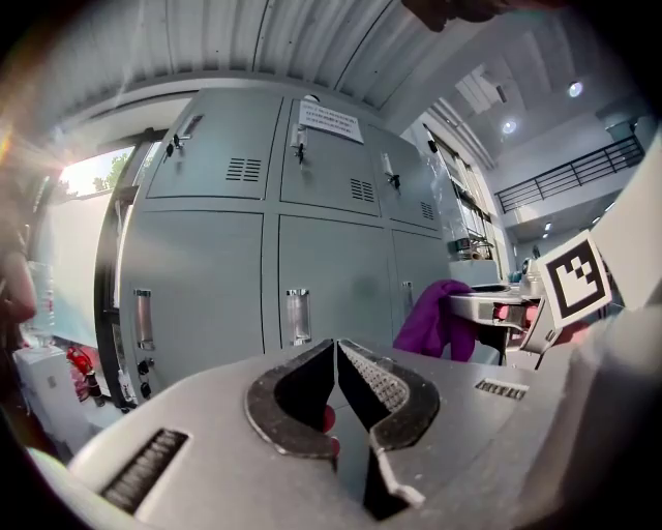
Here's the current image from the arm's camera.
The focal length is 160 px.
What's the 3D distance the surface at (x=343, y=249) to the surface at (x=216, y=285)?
25.5 centimeters
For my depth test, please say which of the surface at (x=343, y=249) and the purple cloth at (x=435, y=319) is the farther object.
the surface at (x=343, y=249)
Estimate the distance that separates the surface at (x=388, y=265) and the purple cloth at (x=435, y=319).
22.9 centimeters
